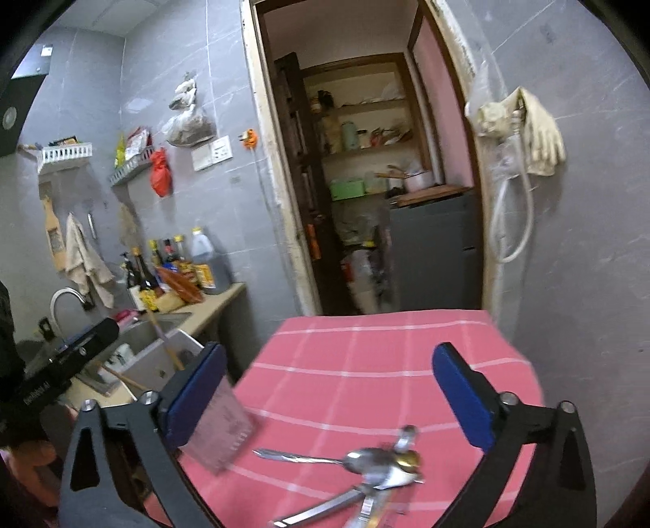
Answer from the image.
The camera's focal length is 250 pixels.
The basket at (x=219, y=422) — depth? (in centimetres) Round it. around 25 centimetres
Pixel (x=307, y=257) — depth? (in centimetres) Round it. around 90 centimetres
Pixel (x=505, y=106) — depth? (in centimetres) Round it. around 44 centimetres
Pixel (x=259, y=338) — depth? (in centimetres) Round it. around 102 centimetres
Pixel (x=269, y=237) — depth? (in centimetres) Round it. around 85 centimetres
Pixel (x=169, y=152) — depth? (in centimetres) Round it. around 77 centimetres
